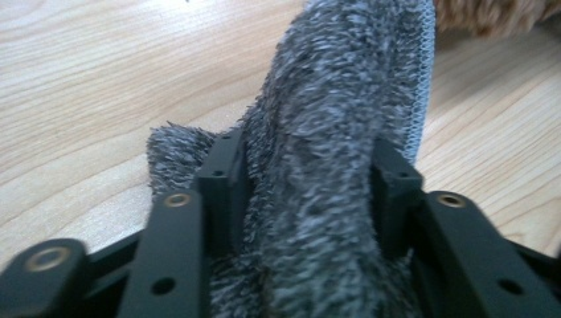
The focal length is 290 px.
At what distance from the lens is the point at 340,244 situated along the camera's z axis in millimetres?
67

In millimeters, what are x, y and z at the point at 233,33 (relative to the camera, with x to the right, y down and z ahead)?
(-28, -74, 170)

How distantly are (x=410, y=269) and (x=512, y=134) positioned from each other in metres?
0.142

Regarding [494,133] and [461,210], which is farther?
[494,133]

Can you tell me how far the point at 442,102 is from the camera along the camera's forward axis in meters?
0.168

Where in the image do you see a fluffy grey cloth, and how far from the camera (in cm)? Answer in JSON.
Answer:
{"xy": [331, 133], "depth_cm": 8.0}

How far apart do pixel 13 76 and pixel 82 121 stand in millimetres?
45

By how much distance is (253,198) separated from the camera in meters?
0.097

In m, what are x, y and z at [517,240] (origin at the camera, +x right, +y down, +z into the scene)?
(0.116, 0.040, 0.139)

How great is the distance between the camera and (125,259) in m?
0.071

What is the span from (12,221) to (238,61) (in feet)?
0.412

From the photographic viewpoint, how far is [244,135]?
106 mm

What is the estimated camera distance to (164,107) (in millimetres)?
144

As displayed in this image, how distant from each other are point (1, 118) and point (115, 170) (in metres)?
0.060

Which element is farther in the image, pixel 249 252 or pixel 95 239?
pixel 95 239

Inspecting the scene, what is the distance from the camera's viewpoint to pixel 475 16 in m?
0.165

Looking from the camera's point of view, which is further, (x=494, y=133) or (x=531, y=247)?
(x=494, y=133)

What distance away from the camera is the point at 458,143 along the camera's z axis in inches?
6.20
